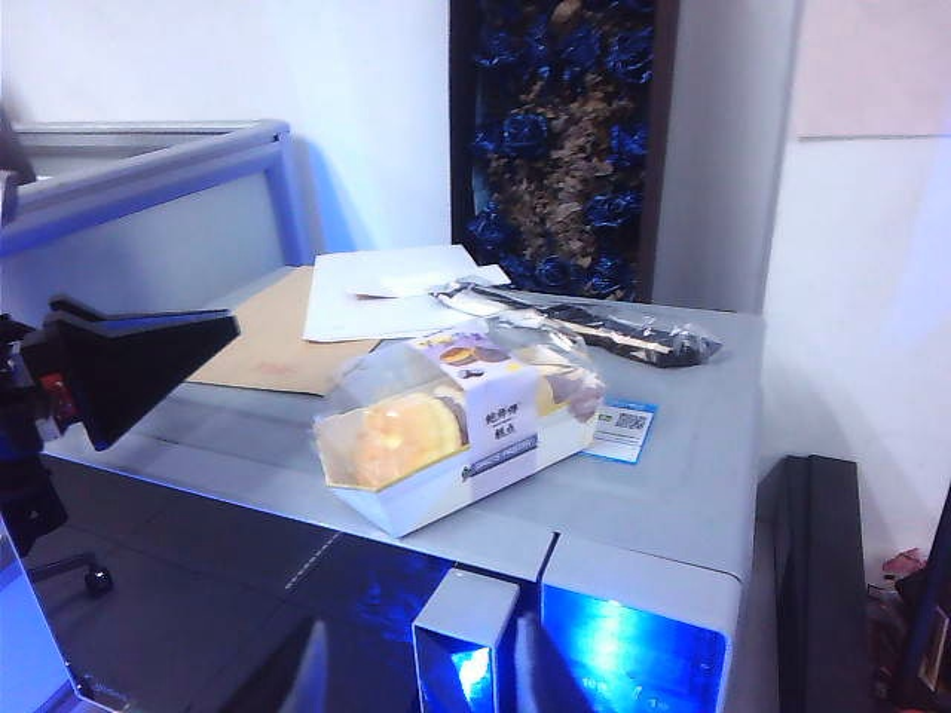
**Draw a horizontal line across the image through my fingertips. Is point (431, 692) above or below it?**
In the image, point (431, 692) is below the fingertips.

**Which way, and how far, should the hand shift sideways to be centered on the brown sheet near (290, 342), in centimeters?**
Probably 14 cm to the left.

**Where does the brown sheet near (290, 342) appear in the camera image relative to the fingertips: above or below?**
In the camera image, the brown sheet near (290, 342) is above the fingertips.

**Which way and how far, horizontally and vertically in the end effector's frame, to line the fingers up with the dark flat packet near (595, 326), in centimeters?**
Move the gripper 8 cm to the right and 16 cm down.

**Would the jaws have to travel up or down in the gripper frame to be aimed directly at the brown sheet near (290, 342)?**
In the gripper frame, pointing straight at the brown sheet near (290, 342) requires the gripper to move down.

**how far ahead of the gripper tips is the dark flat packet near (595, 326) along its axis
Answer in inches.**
About 14 in, forward only.

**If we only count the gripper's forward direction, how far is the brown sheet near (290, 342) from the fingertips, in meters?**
The brown sheet near (290, 342) is 0.37 m ahead.

